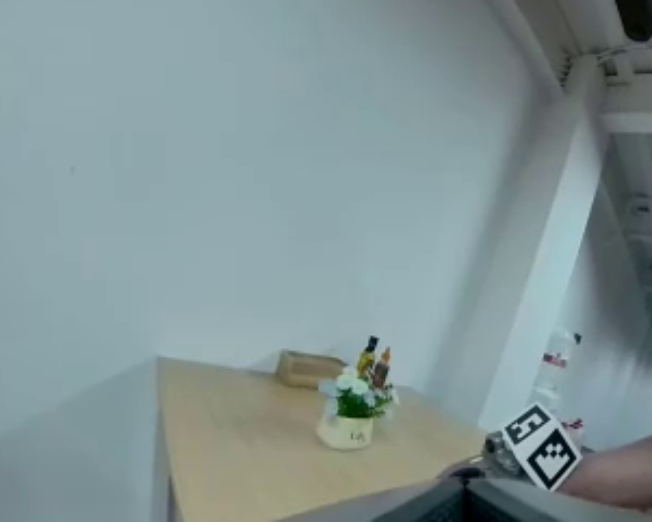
| pixel <642, 408> depth value | 8.9 feet |
| pixel <393, 219> distance from viewpoint | 4.0 feet |
| 3D dist pixel <393, 219> to pixel <442, 196> | 0.9 feet |
